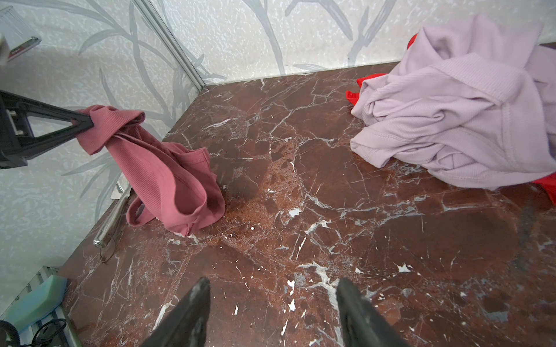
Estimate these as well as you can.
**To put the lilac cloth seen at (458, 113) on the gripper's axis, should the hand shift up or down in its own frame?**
Shift up.

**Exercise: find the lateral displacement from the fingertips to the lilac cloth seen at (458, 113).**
It's 19.2 cm to the right.

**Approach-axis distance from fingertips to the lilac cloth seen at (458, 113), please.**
Around 13.8 cm to go.

